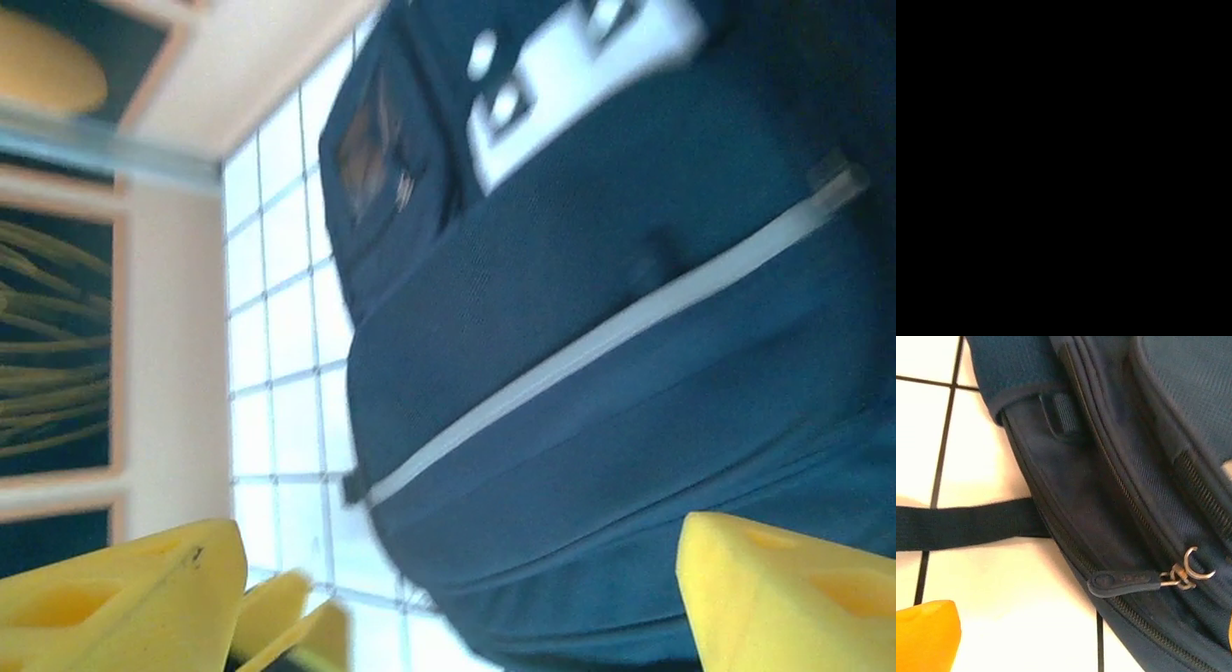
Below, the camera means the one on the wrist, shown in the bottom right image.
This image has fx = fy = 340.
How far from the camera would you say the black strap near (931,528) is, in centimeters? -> 19.5 cm
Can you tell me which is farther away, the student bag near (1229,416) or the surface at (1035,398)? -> the surface at (1035,398)
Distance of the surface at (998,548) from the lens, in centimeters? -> 20.2 cm
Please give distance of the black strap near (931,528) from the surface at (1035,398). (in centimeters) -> 9.2 cm
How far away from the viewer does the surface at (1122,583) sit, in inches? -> 5.4 in
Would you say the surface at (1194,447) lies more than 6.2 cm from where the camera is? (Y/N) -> Y
